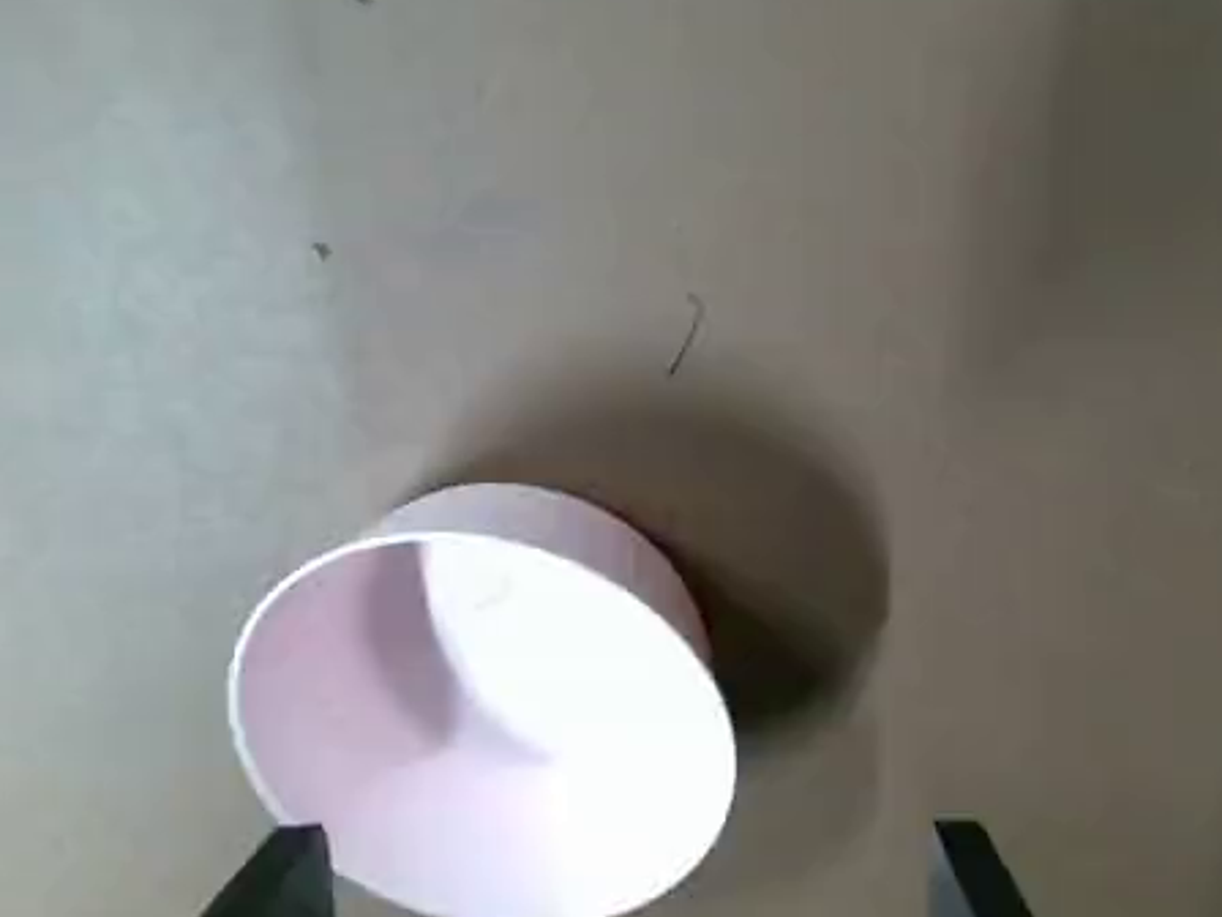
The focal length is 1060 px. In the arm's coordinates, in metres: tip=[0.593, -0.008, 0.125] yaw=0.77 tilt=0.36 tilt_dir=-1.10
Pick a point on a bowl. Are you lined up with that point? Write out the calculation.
Bowl: at (481, 710)
Spot straight below the gripper: (712, 478)
Error right in the picture ≈ -0.067 m
Error up in the picture ≈ -0.078 m
Picture right, in the arm's axes = (cos(yaw), sin(yaw)) = (cos(0.77), sin(0.77)) = (0.718, 0.696)
Picture up, in the arm's axes = (-sin(yaw), cos(yaw)) = (-0.696, 0.718)
Move = error right × picture right + error up × picture up = -0.067 × (0.718, 0.696) + (-0.078) × (-0.696, 0.718) = (0.006, -0.103) m
New position = tip + move = (0.593, -0.008) + (0.006, -0.103) = (0.599, -0.111) m
Length of the move = √(0.006² + (-0.103)²) = 0.103 m
Lined up (within 0.02 m)? 0.103 ≥ 0.02, so no
